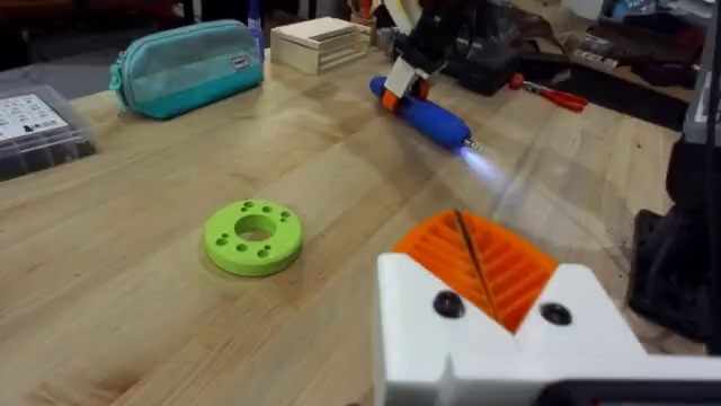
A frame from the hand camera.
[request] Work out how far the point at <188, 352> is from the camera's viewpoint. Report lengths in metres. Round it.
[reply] Estimated at 0.30 metres.
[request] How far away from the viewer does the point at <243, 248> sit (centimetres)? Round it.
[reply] About 36 centimetres from the camera.
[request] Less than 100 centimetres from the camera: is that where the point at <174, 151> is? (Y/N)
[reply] Y
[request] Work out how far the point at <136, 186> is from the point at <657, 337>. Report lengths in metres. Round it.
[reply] Around 0.53 metres.
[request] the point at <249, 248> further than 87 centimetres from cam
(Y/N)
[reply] N
